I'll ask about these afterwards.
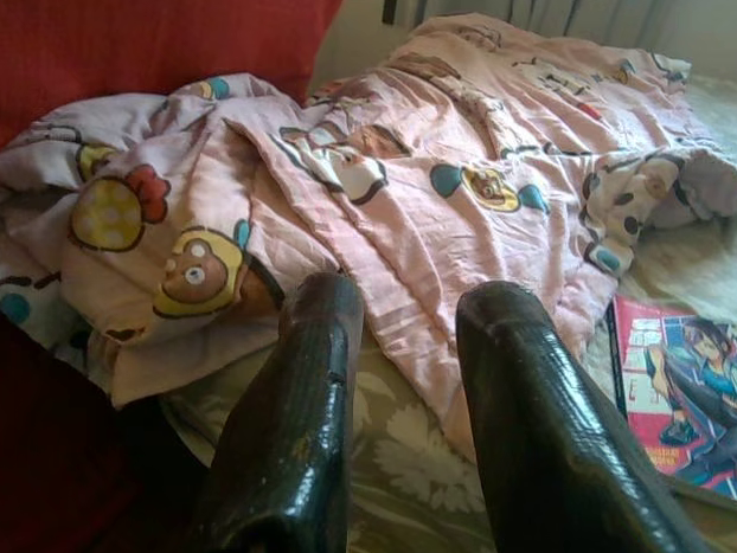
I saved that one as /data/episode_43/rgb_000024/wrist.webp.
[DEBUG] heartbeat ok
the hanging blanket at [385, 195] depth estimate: 19 inches.
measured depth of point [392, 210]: 18 inches.
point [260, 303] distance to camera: 15 inches.
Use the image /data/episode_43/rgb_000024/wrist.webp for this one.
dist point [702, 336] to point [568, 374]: 20 inches.
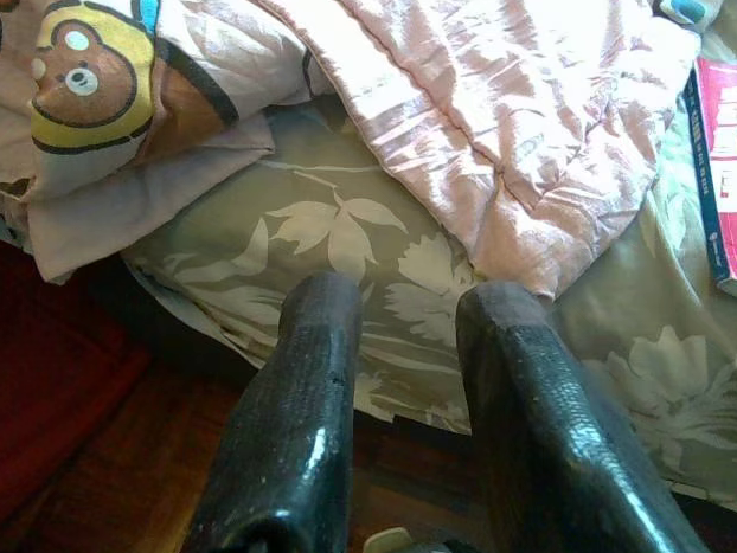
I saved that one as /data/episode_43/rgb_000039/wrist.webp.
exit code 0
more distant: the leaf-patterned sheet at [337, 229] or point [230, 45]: The leaf-patterned sheet at [337, 229].
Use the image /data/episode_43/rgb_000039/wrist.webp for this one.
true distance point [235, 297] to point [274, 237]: 3 inches.
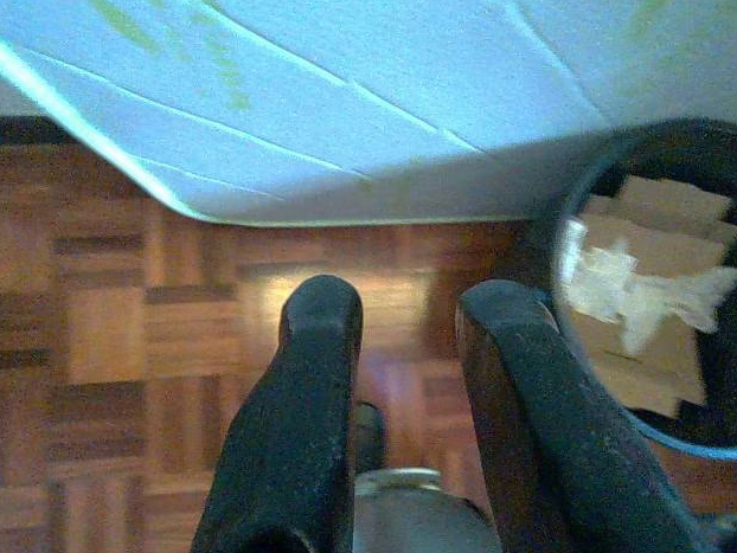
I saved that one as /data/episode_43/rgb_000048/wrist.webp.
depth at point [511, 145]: 16 inches.
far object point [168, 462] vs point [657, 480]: Point [168, 462].
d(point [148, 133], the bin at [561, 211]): 15 inches.
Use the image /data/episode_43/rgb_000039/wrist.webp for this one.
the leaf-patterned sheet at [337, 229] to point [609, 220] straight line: 6 inches.
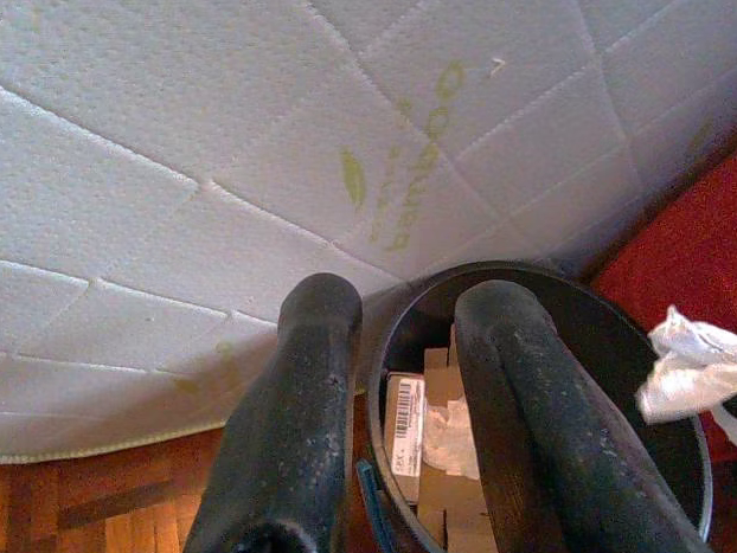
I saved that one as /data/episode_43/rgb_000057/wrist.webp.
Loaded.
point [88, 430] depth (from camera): 20 inches.
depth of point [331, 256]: 14 inches.
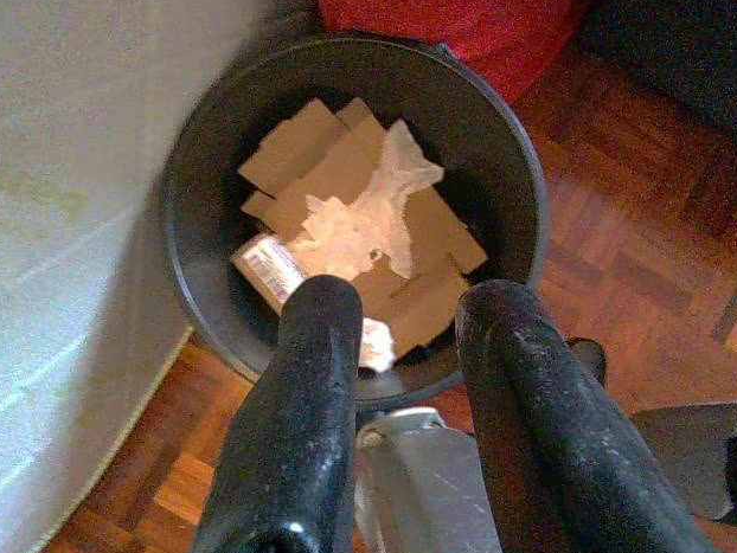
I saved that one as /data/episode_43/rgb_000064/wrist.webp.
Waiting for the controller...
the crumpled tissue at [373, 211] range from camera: 20 inches.
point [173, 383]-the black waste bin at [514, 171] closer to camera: The black waste bin at [514, 171].
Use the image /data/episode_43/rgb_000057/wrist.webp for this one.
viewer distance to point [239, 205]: 11 inches.
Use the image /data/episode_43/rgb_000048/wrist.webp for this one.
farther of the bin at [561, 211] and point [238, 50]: The bin at [561, 211].
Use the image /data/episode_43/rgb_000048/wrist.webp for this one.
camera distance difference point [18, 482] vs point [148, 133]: 8 inches.
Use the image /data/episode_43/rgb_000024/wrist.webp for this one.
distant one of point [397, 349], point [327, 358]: Point [397, 349].
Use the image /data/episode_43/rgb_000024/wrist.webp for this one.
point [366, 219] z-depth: 18 inches.
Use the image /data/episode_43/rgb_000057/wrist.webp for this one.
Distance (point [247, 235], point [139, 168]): 3 inches.
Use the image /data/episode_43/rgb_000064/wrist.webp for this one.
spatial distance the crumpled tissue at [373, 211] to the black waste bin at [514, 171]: 6 inches.
